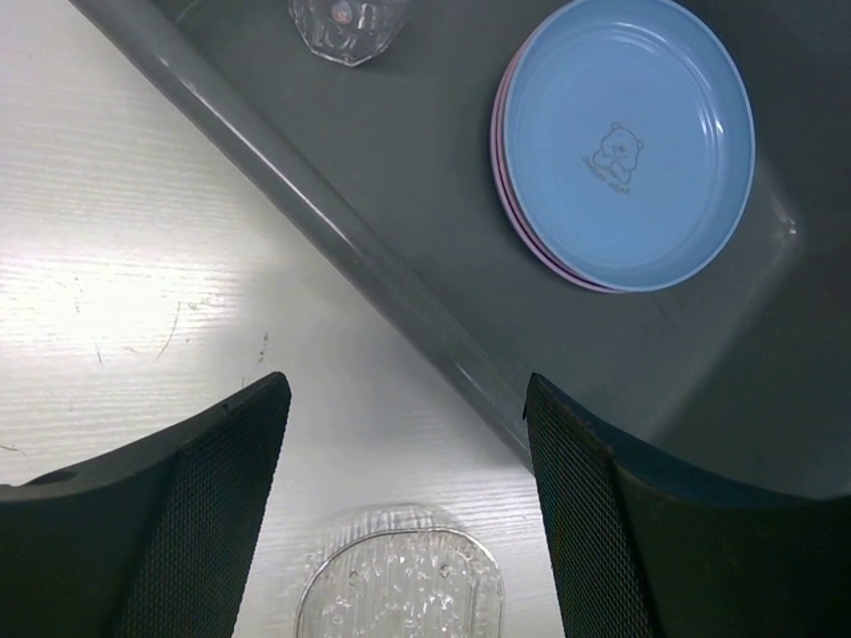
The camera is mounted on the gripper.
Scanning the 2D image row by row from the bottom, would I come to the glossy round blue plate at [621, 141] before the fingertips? no
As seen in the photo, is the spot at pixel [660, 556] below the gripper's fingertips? yes
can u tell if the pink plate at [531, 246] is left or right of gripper right
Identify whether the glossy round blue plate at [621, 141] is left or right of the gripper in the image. right
